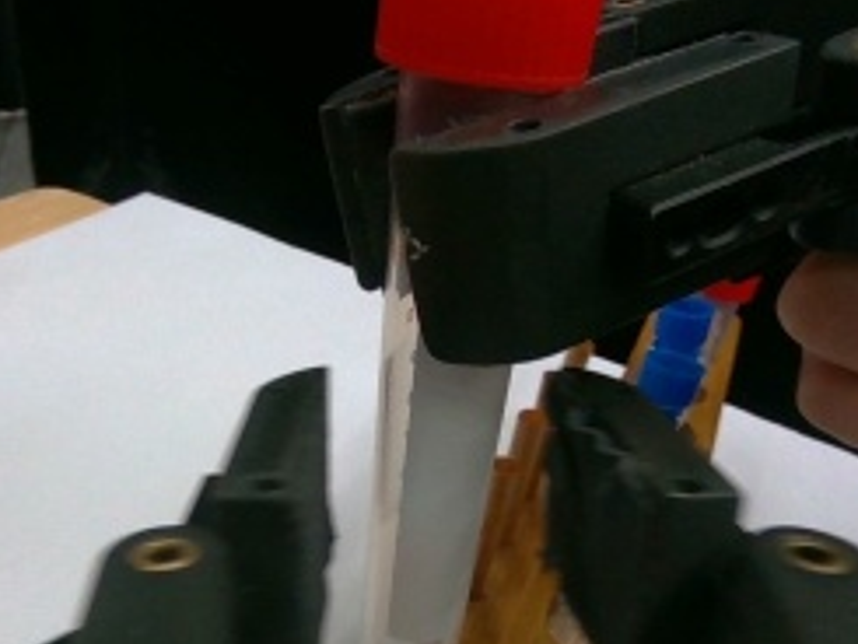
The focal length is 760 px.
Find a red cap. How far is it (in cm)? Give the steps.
Pixel: (492, 36)
Edges: (379, 38), (593, 38)
Size in pixels = 593 - 379 = 214 px
Physical size ≈ 2.1 cm
Depth = focal length × physical size / size in pixels = 760 × 2.1 / 214 = 7.5 cm
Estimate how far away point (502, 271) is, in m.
0.073
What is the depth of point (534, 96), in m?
0.077
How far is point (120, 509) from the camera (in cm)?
30.0
